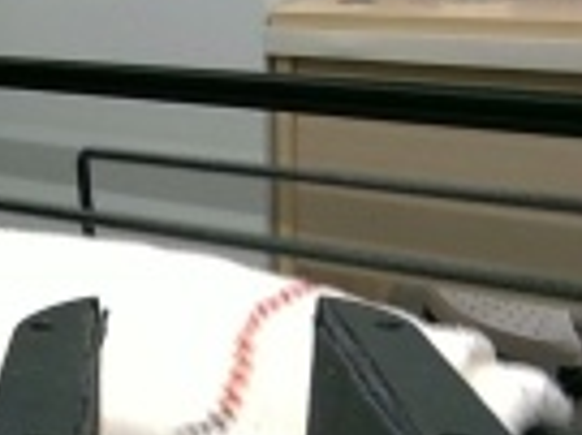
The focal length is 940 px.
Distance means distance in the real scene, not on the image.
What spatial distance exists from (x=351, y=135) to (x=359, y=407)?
4.731 ft

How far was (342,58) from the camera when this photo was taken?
1.43 m

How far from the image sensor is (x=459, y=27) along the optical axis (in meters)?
1.37

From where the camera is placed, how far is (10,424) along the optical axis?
0.07 metres

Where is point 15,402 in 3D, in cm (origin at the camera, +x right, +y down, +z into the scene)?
(-2.4, 1.6, 7.7)

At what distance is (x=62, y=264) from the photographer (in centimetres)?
19.5

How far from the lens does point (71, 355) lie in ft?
0.29

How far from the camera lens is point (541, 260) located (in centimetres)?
146.6

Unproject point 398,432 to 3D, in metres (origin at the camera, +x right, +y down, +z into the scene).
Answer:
(0.009, 0.018, 0.081)

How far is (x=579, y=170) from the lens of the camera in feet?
4.61

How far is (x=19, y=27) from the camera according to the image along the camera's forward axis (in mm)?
1643

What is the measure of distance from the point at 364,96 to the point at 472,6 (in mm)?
425

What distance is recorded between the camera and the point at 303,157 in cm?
157.2

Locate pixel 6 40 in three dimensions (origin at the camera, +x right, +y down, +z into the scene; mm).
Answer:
(-513, -319, 1663)
